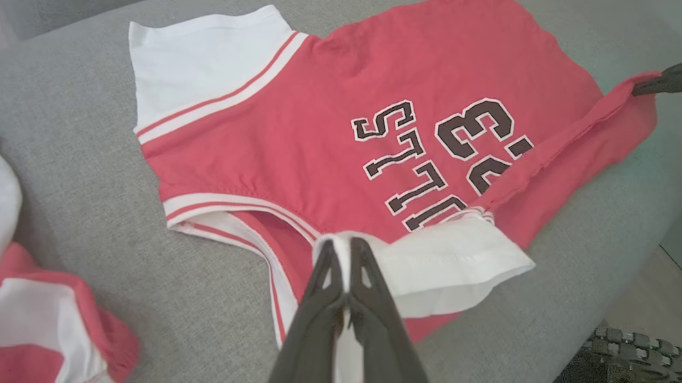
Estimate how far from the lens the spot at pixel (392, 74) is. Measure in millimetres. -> 286 millimetres.
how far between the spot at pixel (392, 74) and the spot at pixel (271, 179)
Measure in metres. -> approx 0.148 metres
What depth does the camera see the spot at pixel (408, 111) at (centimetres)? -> About 27.2 centimetres from the camera.
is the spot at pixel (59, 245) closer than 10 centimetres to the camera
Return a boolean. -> False
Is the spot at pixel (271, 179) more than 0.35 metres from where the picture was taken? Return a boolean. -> False
